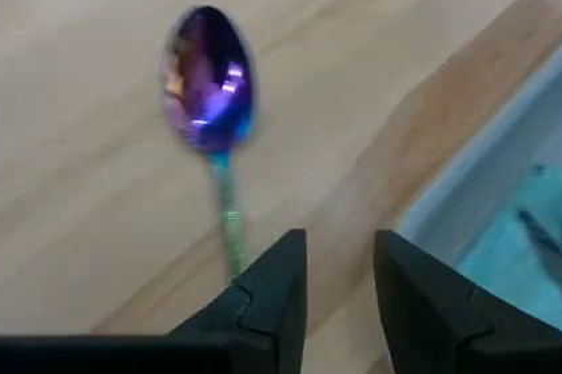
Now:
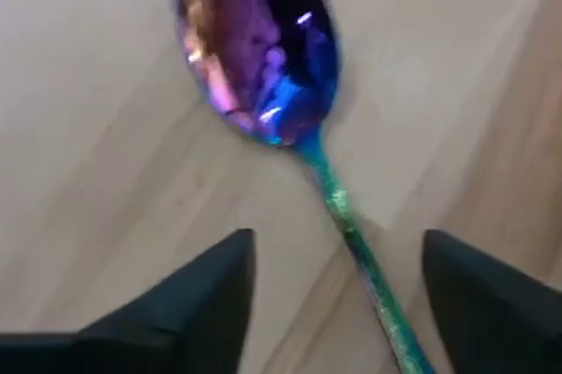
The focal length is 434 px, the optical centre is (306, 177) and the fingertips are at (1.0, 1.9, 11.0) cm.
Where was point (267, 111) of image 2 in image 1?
[199, 119]
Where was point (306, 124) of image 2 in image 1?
[219, 144]
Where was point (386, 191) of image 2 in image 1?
[260, 201]
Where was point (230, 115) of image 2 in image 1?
[177, 117]
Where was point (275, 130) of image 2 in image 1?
[200, 141]
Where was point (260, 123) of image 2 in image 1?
[192, 127]
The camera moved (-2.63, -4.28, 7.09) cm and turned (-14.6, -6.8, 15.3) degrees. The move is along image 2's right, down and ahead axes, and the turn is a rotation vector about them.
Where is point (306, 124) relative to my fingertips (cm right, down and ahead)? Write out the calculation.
Match in image 1: (219, 144)
Lens distortion: small
Corrected for the turn = (219, 144) rotated by (14.6, 6.8, -15.3) degrees = (248, 50)
Shift in y = 50 - 124 = -74 px
Pixels from centre = 50 - 177 = -127 px
Depth = (focal length * move down - pixels from centre * move ahead) / shift = (434 * (-4.28) - (-127) * 7.09) / (-74) = (-1857.52 - (-900.43)) / (-74) = -957.09 / (-74) = 12.9 cm
Right of the camera = (x - centre x) * depth / focal length = (306 - 306) * 12.9 / 434 = 0.0 cm
Down from the camera = (y - centre y) * depth / focal length = (124 - 177) * 12.9 / 434 = -1.6 cm
Offset = (right, down, depth) - fingertips = (0.0, -1.6, 12.9) - (1.0, 1.9, 11.0) = (-1.0, -3.5, 1.9) cm
Between the fingers? no
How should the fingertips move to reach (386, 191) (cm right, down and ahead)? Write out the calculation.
Match in image 1: (260, 201)
Lens distortion: small
Corrected for the turn = (260, 201) rotated by (14.6, 6.8, -15.3) degrees = (304, 95)
Shift in y = 95 - 191 = -96 px
Pixels from centre = 95 - 177 = -82 px
Depth = (focal length * move down - pixels from centre * move ahead) / shift = (434 * (-4.28) - (-82) * 7.09) / (-96) = (-1857.52 - (-581.38)) / (-96) = -1276.14 / (-96) = 13.3 cm
Right of the camera = (x - centre x) * depth / focal length = (386 - 306) * 13.3 / 434 = 2.5 cm
Down from the camera = (y - centre y) * depth / focal length = (191 - 177) * 13.3 / 434 = 0.4 cm
Offset = (right, down, depth) - fingertips = (2.5, 0.4, 13.3) - (1.0, 1.9, 11.0) = (1.5, -1.5, 2.3) cm
Between the fingers? no
